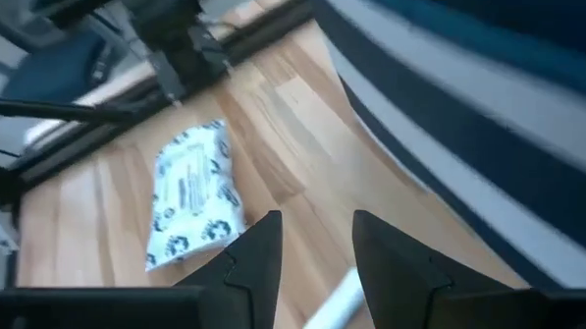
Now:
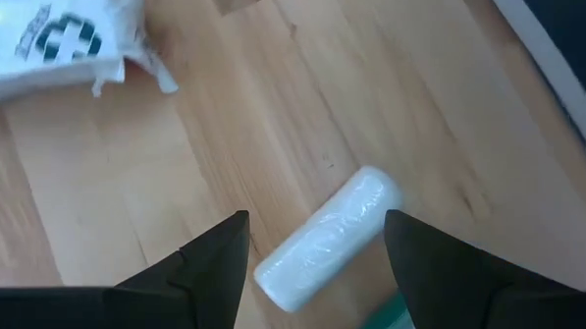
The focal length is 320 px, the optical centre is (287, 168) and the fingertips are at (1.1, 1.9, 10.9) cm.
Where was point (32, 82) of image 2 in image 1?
[201, 250]
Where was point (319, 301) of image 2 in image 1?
out of view
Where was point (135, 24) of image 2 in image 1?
[242, 218]
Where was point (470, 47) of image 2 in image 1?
[403, 198]
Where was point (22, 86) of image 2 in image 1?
[196, 252]
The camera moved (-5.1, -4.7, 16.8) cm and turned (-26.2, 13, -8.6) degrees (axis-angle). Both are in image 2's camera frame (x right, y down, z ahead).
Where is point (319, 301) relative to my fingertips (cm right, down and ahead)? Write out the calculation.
In image 1: out of view, so can't triangulate
Estimated depth ~ 15.9 cm
Right of the camera = (x - centre x) * depth / focal length = (319 - 287) * 15.9 / 320 = 1.6 cm
Down from the camera = (y - centre y) * depth / focal length = (301 - 168) * 15.9 / 320 = 6.6 cm
Offset = (right, down, depth) - fingertips = (1.6, 6.6, 15.9) - (1.1, 1.9, 10.9) = (0.5, 4.7, 5.0) cm
If I closed now, would that point be between the fingertips? no
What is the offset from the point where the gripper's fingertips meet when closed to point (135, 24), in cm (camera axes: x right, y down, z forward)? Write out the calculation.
In image 1: (242, 218)
Lens distortion: small, but the shift is too small to rely on once the turn is undone
Estimated depth ~ 14.6 cm
Right of the camera = (x - centre x) * depth / focal length = (135 - 287) * 14.6 / 320 = -6.9 cm
Down from the camera = (y - centre y) * depth / focal length = (24 - 168) * 14.6 / 320 = -6.6 cm
Offset = (right, down, depth) - fingertips = (-6.9, -6.6, 14.6) - (1.1, 1.9, 10.9) = (-8.0, -8.5, 3.7) cm
If I closed now, would that point be between the fingertips? no
